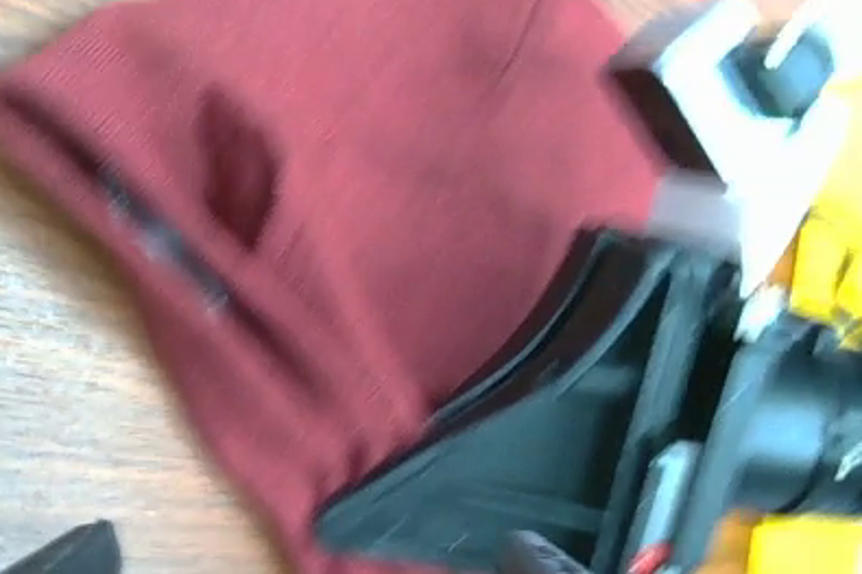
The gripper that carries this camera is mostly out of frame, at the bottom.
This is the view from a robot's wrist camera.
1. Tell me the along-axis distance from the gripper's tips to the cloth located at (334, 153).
14.8 cm
